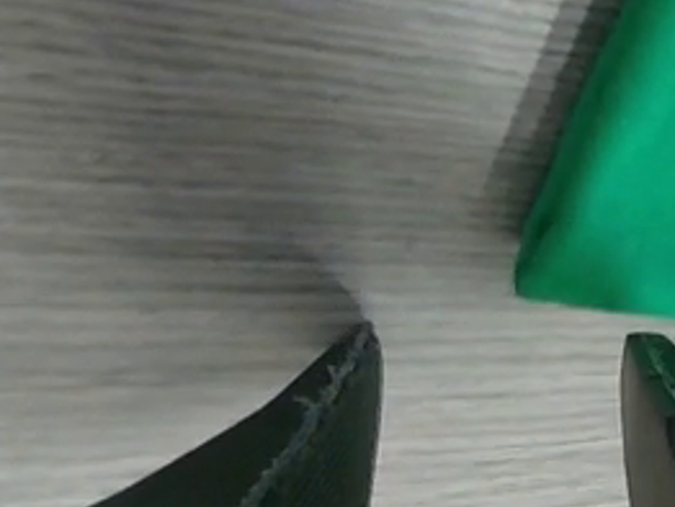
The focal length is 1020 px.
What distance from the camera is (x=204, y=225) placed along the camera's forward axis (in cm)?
13.4

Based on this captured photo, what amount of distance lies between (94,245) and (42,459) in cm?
3.4

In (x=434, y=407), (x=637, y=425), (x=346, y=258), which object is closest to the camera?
(x=637, y=425)

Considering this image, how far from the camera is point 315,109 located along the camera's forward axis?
0.425 feet

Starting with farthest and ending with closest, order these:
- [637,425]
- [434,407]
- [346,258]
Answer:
[434,407]
[346,258]
[637,425]

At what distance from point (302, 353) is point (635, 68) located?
62 millimetres

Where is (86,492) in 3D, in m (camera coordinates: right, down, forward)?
(-0.035, 0.034, 0.152)

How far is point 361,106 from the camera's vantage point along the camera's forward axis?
131mm

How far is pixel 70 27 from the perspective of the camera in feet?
0.38

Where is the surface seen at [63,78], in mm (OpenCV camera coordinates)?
(-30, -20, 119)

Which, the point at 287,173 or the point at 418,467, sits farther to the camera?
the point at 418,467

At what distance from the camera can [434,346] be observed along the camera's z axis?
157 mm

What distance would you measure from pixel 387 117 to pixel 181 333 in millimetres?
40

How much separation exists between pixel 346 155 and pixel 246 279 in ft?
0.07

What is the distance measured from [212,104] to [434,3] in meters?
0.03

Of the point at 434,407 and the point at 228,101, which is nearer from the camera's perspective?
the point at 228,101

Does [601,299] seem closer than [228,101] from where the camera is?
No

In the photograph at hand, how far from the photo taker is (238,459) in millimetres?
98

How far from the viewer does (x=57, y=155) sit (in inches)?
4.87

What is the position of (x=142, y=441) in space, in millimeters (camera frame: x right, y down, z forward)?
(-27, 26, 150)

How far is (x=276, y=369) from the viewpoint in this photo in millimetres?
150

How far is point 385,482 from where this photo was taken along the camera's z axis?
17.0 cm

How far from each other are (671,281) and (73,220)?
0.287 ft
